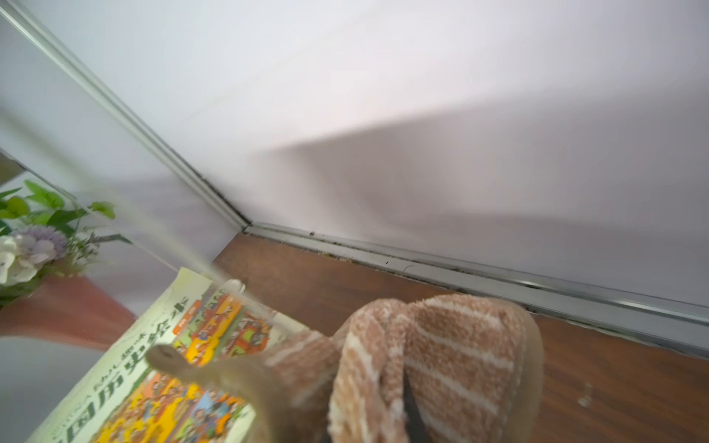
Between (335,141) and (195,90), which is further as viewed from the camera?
(195,90)

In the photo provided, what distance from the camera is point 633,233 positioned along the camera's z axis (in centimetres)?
19.3

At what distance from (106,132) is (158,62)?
1.135ft

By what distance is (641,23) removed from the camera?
0.392 feet

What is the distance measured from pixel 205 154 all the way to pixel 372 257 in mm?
409

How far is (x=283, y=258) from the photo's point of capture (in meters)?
0.554

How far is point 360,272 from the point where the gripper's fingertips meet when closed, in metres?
0.331

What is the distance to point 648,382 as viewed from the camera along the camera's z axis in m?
0.208

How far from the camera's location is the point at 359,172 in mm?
310

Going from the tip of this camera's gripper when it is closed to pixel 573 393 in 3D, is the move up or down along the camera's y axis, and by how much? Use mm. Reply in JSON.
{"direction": "down", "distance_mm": 96}

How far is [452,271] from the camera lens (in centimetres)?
34.0

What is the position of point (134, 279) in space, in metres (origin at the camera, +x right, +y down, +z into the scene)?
(-0.517, 0.128, 0.571)

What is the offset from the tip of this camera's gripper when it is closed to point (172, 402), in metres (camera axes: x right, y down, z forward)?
(-0.139, 0.077, 0.090)

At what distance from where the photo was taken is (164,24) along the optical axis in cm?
29.1

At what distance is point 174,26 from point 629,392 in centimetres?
56.6

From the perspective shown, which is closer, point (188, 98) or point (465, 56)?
point (465, 56)

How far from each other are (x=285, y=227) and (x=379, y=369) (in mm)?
578

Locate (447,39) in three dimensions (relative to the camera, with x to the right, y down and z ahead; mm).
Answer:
(59, -111, 164)

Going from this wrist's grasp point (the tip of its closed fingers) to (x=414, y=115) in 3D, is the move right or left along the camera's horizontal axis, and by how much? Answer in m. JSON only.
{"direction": "right", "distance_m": 0.048}

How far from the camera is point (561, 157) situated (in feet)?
0.587

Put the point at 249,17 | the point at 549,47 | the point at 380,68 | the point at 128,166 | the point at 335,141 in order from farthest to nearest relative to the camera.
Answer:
the point at 128,166
the point at 335,141
the point at 249,17
the point at 380,68
the point at 549,47

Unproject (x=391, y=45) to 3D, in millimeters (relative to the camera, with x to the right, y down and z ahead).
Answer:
(25, -120, 183)

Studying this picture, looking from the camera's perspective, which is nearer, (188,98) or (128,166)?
(188,98)

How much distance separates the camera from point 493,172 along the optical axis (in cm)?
21.6

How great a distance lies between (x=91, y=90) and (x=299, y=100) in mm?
571

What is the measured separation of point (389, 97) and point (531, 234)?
0.186m

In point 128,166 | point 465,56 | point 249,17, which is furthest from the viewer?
point 128,166
